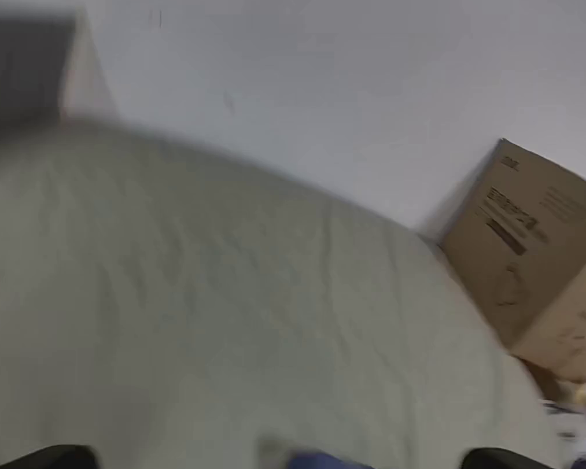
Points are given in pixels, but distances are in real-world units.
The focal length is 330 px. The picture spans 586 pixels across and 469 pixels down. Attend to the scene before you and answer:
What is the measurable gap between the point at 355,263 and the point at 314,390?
36.3 centimetres

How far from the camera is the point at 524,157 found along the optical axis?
928mm

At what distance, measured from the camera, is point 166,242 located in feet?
1.462

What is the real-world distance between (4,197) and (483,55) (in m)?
1.281

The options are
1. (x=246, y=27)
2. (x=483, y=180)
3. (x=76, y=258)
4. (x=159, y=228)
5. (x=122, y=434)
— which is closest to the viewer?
(x=122, y=434)

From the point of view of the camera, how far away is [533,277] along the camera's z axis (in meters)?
0.730

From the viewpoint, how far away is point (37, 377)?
0.205 m

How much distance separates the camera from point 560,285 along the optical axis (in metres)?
0.636

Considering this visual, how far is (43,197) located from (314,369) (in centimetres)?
46.4

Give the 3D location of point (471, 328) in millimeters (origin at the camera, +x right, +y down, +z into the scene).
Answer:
(444, 215, 712)

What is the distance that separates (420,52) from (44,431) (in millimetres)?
1193

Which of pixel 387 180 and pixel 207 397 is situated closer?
pixel 207 397

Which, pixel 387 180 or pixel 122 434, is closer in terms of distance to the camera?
pixel 122 434

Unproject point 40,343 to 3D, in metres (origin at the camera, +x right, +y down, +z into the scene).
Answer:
(-0.233, 0.090, 0.231)

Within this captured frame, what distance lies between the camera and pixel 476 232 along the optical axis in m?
1.034

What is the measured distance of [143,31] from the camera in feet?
2.827

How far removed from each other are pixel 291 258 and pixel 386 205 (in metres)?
0.704

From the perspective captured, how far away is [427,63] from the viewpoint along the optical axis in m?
0.921

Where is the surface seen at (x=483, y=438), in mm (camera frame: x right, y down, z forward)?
(318, 313, 403)

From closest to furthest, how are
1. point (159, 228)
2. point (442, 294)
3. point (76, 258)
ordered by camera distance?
point (76, 258), point (159, 228), point (442, 294)

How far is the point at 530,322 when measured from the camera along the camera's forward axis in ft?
2.231

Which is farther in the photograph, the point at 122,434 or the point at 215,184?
the point at 215,184

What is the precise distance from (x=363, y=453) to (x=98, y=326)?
0.312 metres
